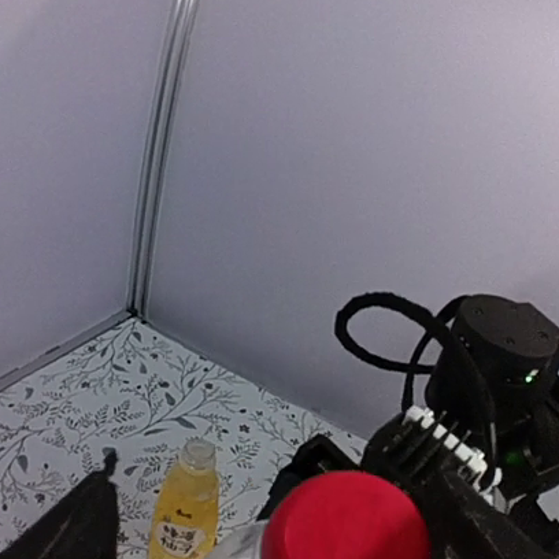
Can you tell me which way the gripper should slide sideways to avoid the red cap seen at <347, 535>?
Left.
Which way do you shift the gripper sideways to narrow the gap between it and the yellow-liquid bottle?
Left.
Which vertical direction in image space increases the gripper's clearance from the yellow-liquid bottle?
Up.
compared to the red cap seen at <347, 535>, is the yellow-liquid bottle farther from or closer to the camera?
Farther.
